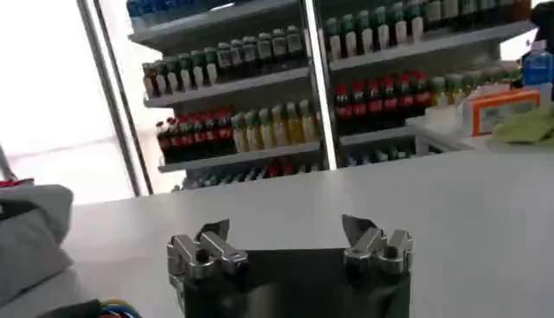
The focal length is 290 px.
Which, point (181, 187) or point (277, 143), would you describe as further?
point (181, 187)

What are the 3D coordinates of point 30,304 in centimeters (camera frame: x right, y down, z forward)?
(-31.3, 17.6, 35.7)

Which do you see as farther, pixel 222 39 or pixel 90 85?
pixel 90 85

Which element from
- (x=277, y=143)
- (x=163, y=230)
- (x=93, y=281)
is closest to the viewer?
(x=93, y=281)

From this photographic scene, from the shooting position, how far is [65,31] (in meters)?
2.140

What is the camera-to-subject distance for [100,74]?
84.88 inches

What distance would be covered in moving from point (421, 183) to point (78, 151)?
271.4 centimetres

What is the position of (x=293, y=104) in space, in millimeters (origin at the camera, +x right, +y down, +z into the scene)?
(68, -303, 1438)

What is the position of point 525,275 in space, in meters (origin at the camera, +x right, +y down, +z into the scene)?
(0.225, 0.102, 0.261)

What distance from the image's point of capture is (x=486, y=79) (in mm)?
1256

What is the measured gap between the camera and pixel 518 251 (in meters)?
0.292

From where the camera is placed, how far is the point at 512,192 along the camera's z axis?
1.368 ft

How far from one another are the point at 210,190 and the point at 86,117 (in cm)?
216.3

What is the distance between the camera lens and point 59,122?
2.343 metres

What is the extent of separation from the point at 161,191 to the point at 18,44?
62.10 inches

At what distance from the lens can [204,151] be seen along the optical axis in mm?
1552

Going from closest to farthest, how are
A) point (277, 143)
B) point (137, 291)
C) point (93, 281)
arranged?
point (137, 291)
point (93, 281)
point (277, 143)

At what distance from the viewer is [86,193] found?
2.480 metres

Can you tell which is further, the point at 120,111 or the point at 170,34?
the point at 120,111

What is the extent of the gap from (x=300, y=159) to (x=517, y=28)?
44.87 inches

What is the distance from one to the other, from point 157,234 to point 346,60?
1.148 m

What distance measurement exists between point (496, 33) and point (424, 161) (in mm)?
1028

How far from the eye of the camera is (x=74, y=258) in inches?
18.27
